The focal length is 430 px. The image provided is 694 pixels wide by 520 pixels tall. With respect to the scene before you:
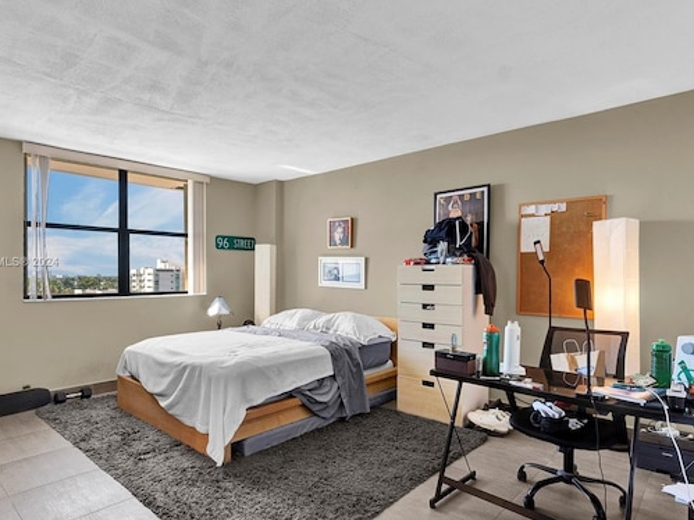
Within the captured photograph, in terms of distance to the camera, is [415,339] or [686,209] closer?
[686,209]

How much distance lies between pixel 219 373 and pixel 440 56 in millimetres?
2371

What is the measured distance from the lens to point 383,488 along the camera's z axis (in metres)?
2.46

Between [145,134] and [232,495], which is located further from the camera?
[145,134]

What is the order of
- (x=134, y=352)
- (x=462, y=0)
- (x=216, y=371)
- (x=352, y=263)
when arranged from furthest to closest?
(x=352, y=263) → (x=134, y=352) → (x=216, y=371) → (x=462, y=0)

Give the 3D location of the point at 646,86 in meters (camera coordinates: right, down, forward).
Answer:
(1.97, -1.14, 2.97)

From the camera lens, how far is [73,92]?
285 centimetres

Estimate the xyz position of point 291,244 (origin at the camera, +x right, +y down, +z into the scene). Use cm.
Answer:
(-75, -21, 569)

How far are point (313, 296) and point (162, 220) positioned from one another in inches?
81.2

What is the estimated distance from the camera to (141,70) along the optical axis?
2.55 metres

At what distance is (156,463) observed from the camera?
8.90 ft

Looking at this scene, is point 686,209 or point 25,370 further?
point 25,370

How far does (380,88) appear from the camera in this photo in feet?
9.54

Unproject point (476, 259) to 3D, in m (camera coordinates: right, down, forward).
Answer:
(1.06, -0.01, 3.64)

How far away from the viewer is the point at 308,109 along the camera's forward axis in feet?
10.6

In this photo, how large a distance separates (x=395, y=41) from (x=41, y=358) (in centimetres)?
421

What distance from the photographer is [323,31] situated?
7.18 ft

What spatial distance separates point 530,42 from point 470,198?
5.91 ft

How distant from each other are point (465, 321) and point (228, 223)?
3416mm

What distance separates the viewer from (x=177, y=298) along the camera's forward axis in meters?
5.07

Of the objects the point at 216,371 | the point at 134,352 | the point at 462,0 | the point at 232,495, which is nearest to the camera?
the point at 462,0

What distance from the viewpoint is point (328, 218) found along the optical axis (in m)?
5.25

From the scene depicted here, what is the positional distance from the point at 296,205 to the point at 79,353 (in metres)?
2.99
